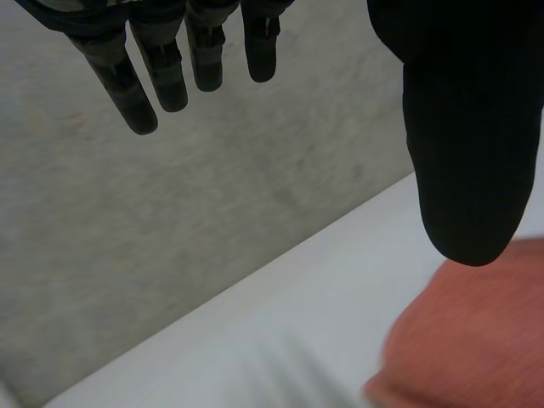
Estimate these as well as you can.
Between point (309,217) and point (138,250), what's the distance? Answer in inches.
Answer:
14 inches
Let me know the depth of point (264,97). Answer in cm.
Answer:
69 centimetres
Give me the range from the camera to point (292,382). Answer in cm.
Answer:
32 centimetres
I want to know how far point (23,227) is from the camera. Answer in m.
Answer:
0.57 metres
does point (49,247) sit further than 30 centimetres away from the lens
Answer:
Yes
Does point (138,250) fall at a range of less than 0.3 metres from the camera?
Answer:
No
